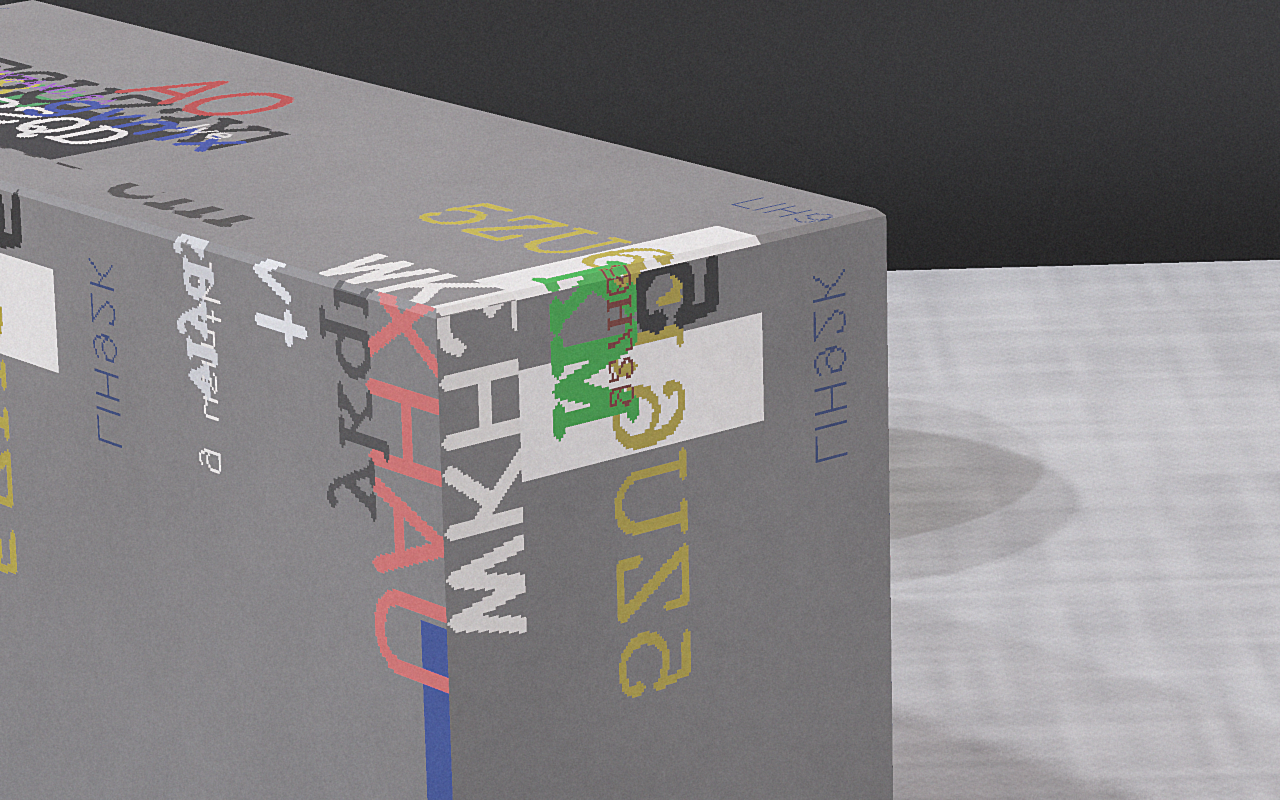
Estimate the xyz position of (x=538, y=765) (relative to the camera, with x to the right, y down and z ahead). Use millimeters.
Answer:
(-11, 39, 566)

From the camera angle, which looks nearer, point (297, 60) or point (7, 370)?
point (7, 370)

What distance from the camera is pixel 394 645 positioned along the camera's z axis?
562 millimetres

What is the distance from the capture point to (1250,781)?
0.688m

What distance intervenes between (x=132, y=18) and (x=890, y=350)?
167 millimetres

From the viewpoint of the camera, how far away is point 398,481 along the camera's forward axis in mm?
556

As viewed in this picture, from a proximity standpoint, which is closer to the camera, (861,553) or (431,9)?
(861,553)

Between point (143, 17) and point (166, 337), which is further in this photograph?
point (143, 17)

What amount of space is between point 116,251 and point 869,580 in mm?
91

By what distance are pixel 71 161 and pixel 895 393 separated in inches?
10.91

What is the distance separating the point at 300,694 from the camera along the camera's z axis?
578 mm

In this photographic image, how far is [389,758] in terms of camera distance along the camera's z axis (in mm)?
567

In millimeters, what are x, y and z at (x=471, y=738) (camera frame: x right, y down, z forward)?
(-18, 35, 560)

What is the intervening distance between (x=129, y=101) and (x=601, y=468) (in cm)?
10.8

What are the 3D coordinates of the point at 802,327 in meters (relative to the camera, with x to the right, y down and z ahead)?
(0.018, -0.008, 0.579)

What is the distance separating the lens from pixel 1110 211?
98.6cm

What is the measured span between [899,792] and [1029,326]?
232 mm

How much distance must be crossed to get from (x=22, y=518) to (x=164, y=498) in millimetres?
30

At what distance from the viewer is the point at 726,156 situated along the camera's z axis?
0.982 metres

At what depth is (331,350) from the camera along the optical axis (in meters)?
0.561

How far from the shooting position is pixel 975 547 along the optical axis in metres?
0.787
